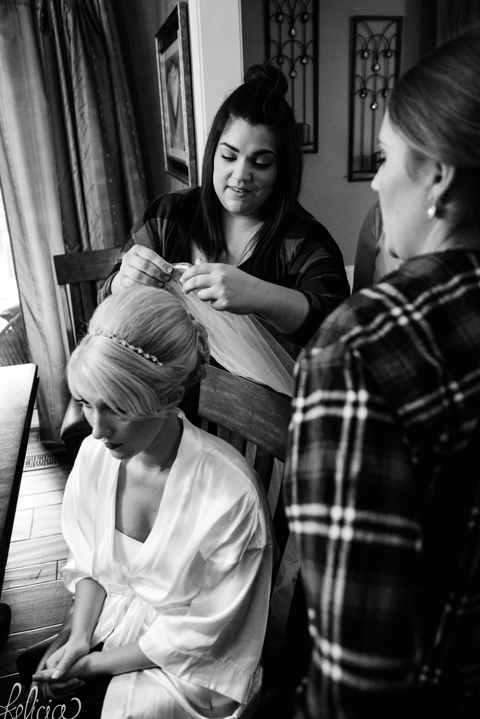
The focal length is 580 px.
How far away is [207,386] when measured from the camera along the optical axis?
1320mm

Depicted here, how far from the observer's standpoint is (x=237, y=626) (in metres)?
1.10

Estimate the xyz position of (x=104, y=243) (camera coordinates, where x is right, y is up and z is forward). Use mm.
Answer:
(-719, 618, 3057)

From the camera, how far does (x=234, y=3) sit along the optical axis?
1.86m

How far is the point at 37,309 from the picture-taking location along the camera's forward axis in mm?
3169

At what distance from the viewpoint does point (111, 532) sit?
1.22 meters

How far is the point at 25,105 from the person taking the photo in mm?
2818

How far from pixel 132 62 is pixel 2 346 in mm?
1729

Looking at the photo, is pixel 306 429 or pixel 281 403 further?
pixel 281 403

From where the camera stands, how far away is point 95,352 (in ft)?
3.43

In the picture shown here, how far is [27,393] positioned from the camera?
197cm

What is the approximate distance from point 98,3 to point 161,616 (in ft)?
9.13

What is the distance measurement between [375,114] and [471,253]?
2880 millimetres

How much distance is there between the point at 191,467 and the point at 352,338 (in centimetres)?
73

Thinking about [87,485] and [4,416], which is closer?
[87,485]

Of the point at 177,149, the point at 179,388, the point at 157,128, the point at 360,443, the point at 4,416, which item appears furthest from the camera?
the point at 157,128

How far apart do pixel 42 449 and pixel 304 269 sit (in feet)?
7.53

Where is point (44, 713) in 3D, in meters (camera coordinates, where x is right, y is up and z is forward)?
(-0.36, -0.65, 1.08)

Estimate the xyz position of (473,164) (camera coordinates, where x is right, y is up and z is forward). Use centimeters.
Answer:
(21, 17, 51)

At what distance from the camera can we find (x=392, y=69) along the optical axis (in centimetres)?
306

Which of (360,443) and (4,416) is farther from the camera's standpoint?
(4,416)

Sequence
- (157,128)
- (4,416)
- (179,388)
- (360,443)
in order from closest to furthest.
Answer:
(360,443)
(179,388)
(4,416)
(157,128)

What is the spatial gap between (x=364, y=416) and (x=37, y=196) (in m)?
2.86
